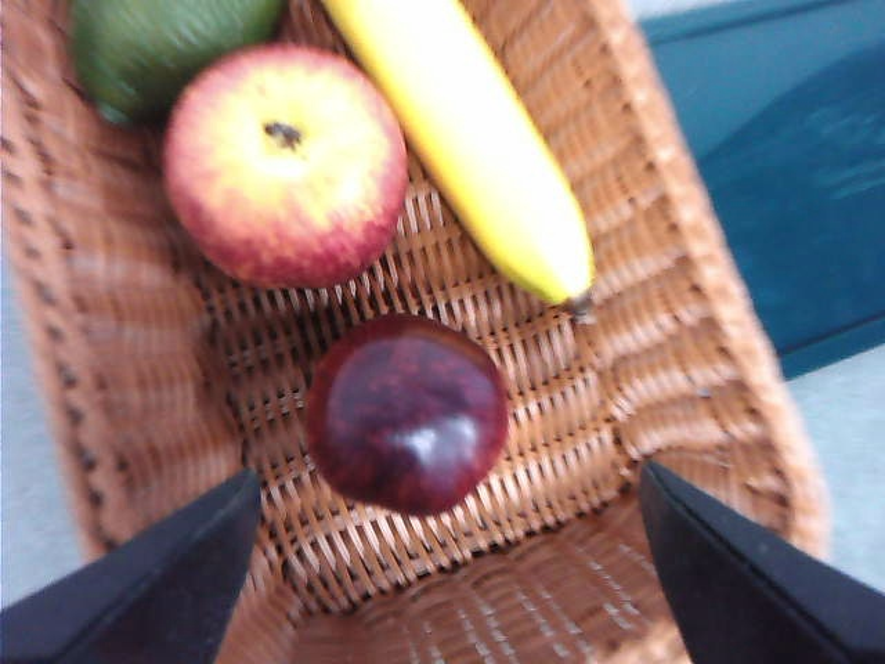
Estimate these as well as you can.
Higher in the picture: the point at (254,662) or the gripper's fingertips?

the gripper's fingertips

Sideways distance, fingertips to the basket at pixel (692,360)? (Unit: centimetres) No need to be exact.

8 centimetres to the right

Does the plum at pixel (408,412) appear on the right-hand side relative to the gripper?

no

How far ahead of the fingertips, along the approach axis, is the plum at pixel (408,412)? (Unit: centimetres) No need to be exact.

4 centimetres

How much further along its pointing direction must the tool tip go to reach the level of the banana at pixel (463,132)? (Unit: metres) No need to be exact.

0.11 metres

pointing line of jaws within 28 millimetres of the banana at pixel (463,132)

no

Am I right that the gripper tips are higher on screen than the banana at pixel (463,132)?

no

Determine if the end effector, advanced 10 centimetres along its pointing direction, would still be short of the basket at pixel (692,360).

no

